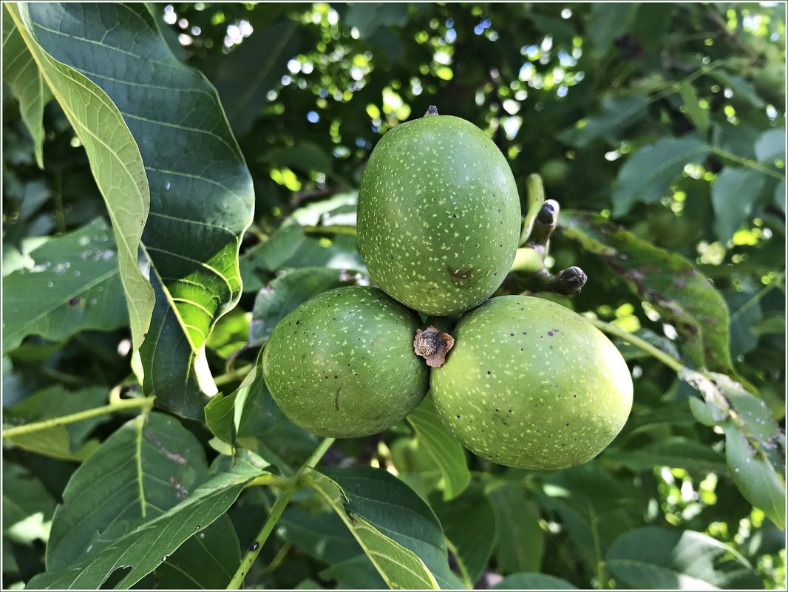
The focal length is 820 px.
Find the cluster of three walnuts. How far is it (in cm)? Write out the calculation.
Pixel: (439, 276)
Opposite edges: (360, 188), (562, 465)
Span in pixels = √((562 − 360)² + (465 − 188)²) = 343 px
Actual span ≈ 8.6 cm
Distance = focal length × actual span / span in pixels = 820 × 8.6 / 343 = 20.6 cm
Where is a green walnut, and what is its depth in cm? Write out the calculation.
Pixel: (437, 214)
Opposite edges: (431, 107), (443, 315)
Span in pixels = √((443 − 431)² + (315 − 107)²) = 208 px
Actual span ≈ 5.2 cm
Distance = focal length × actual span / span in pixels = 820 × 5.2 / 208 = 20.5 cm
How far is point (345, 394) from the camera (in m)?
0.205
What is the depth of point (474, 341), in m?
0.208
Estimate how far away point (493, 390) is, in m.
0.201
